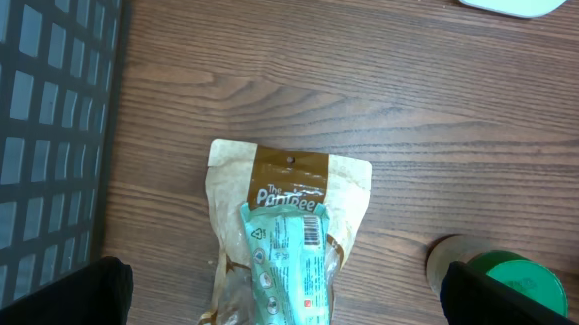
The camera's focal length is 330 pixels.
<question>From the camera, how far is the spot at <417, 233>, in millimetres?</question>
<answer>315</answer>
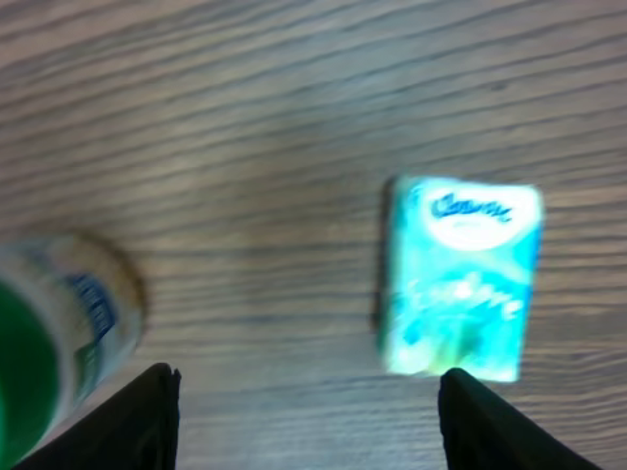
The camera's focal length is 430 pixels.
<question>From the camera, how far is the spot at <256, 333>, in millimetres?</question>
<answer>187</answer>
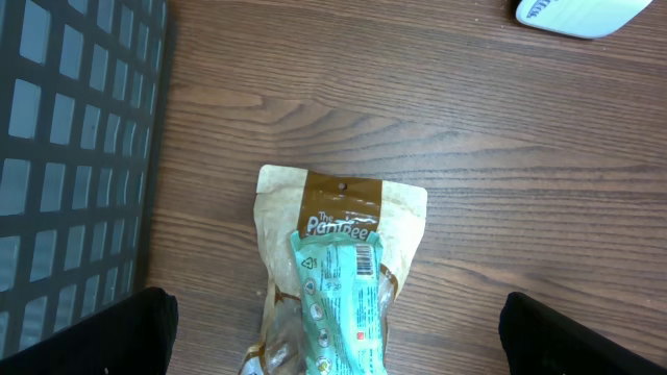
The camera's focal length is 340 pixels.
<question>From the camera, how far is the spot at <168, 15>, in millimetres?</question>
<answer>290</answer>
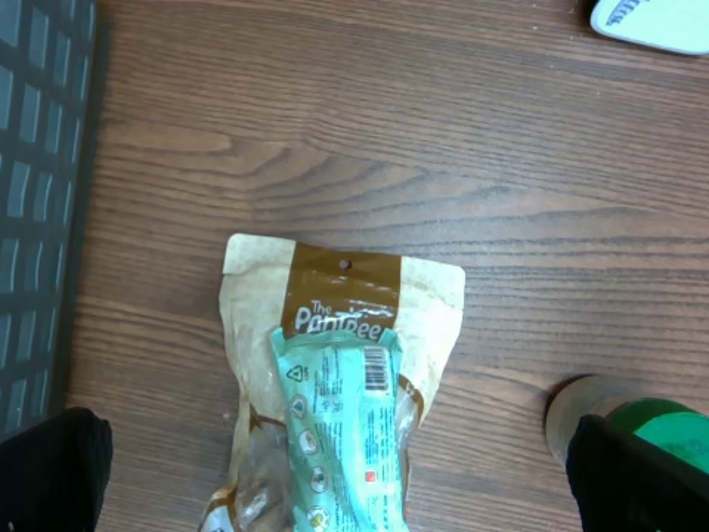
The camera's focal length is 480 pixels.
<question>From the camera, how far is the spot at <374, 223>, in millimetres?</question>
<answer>316</answer>
